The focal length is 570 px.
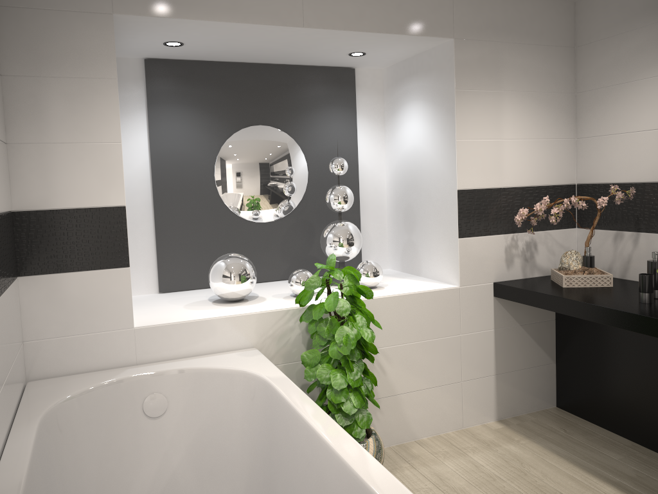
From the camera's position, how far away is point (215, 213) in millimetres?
3538

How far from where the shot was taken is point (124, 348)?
2592 mm

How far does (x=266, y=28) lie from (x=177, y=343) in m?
1.59

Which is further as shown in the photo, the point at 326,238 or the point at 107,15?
the point at 326,238

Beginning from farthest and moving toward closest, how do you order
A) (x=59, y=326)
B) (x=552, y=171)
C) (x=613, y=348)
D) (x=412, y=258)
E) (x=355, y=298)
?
(x=412, y=258) → (x=552, y=171) → (x=613, y=348) → (x=355, y=298) → (x=59, y=326)

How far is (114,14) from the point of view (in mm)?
2505

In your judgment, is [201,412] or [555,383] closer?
[201,412]

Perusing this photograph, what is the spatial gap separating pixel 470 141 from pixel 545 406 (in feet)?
5.71

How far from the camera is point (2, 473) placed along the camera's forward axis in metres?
1.63

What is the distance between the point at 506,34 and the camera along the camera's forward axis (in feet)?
10.9

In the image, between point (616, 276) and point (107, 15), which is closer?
point (107, 15)

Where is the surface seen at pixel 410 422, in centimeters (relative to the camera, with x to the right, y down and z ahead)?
(46, 109, 320)

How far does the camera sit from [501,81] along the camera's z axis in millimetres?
3317

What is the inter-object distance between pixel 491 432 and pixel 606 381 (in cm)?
71

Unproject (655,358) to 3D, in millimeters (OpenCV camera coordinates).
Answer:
(1688, 674, 2948)

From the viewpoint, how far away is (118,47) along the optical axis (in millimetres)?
3084

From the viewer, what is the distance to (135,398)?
2.46m

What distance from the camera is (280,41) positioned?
3086mm

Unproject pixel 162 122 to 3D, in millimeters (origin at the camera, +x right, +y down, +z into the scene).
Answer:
(-988, -629, 3389)

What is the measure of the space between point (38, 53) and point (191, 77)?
1.13 m

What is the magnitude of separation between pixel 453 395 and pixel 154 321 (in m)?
1.74

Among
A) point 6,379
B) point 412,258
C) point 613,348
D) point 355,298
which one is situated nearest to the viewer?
point 6,379

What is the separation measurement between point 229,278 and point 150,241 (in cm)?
73
